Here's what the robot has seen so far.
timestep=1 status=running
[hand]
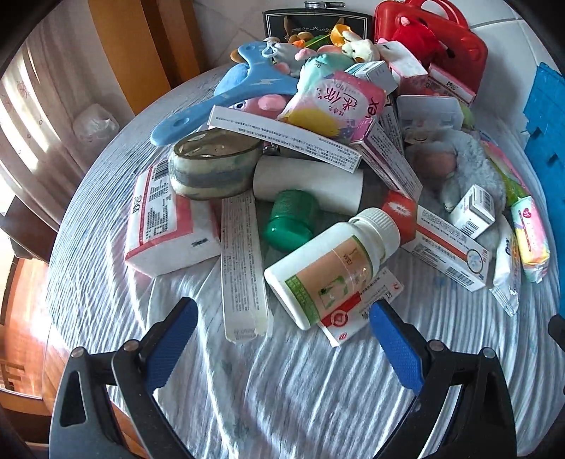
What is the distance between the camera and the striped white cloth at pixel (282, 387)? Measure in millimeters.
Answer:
132
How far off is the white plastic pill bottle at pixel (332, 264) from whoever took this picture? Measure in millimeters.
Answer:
129
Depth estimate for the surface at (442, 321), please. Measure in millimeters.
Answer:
140
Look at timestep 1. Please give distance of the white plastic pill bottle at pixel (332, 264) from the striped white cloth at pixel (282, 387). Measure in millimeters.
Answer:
98
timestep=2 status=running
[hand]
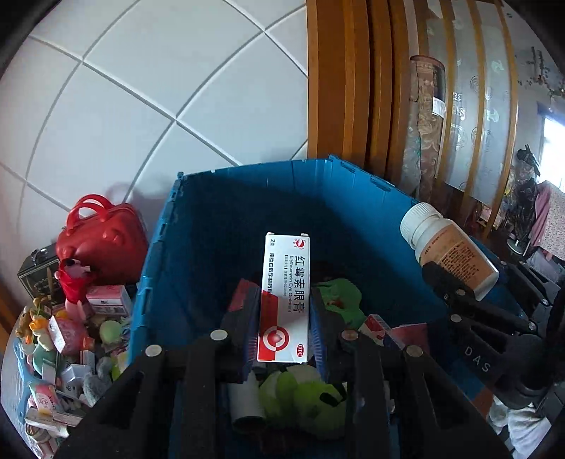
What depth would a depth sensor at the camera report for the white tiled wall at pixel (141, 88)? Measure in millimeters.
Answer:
399
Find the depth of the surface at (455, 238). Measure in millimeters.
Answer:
134
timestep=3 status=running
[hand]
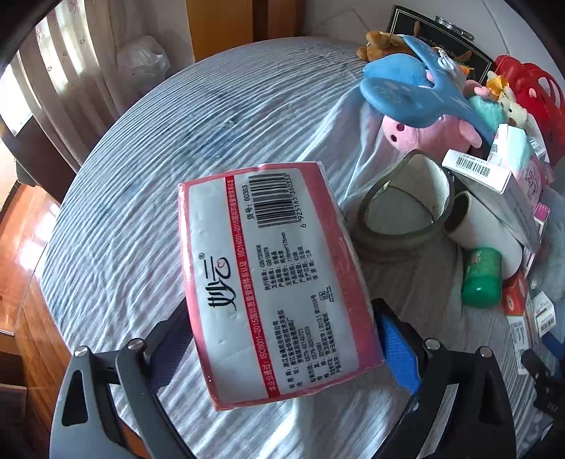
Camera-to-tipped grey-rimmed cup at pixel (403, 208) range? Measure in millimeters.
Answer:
172
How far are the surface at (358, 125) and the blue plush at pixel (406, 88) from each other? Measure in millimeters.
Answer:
99
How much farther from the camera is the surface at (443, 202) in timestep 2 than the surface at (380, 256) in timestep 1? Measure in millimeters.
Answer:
959
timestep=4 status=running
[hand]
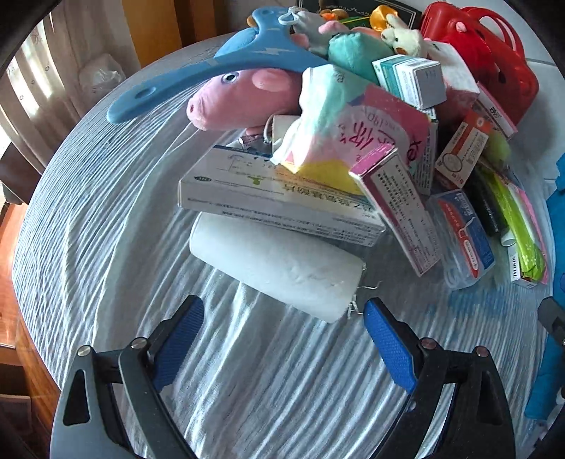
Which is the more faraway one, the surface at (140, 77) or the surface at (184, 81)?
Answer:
surface at (140, 77)
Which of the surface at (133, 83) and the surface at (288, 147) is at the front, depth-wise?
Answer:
surface at (288, 147)
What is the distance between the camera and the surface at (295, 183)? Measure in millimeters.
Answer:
118
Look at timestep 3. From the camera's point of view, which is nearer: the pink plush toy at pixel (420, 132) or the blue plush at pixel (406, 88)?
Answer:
blue plush
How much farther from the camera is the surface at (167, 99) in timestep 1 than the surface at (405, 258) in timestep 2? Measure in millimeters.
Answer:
77
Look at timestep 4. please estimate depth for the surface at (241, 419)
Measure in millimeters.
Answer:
109
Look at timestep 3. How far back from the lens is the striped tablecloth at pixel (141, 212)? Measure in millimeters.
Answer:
163
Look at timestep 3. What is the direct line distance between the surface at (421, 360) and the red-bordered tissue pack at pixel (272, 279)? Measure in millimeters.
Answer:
71
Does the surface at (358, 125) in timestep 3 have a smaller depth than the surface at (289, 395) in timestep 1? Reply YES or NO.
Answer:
NO.
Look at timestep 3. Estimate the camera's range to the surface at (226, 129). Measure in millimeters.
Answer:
205
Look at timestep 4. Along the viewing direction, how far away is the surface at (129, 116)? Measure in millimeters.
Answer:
104
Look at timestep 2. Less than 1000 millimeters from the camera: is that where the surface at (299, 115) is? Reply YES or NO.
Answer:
YES.
